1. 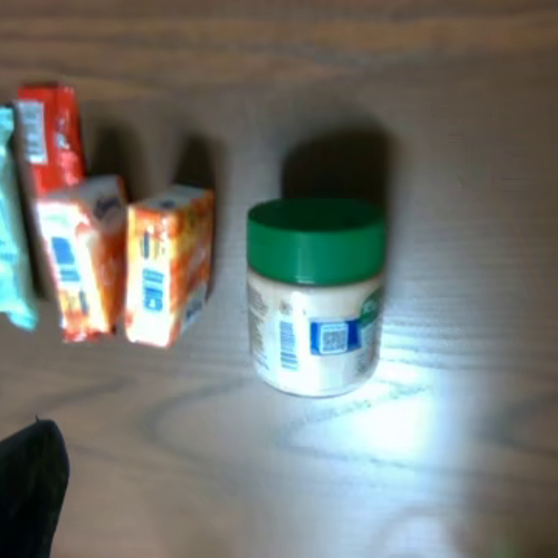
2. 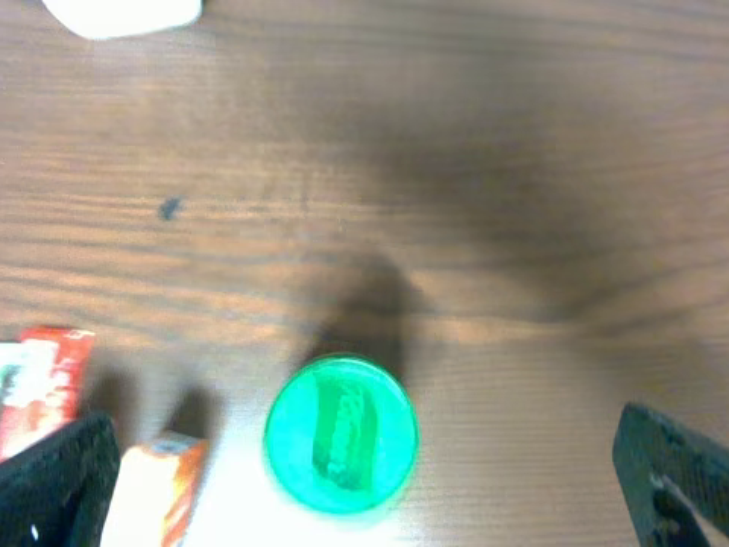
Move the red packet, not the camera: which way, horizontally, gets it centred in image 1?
right
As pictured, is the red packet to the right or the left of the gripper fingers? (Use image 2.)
left
